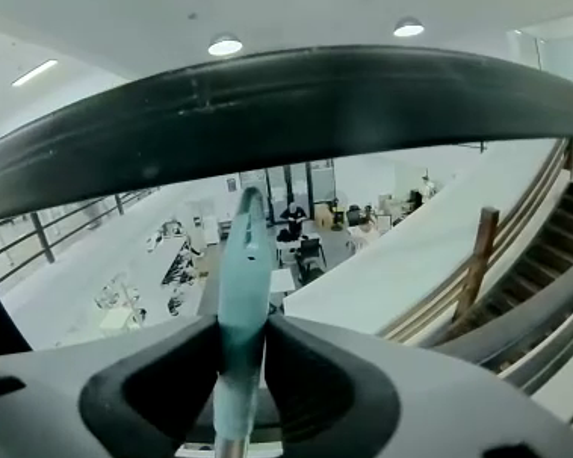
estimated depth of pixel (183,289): 4.0 metres
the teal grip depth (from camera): 0.1 metres
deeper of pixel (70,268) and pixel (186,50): Pixel (186,50)
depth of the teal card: No teal card visible
